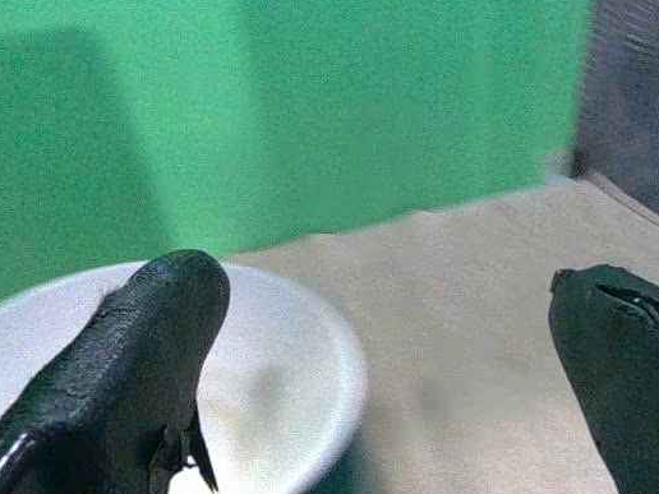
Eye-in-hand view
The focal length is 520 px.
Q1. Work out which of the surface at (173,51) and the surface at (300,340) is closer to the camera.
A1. the surface at (300,340)

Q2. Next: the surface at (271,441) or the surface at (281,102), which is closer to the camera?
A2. the surface at (271,441)

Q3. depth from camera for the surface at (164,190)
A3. 14.0 inches

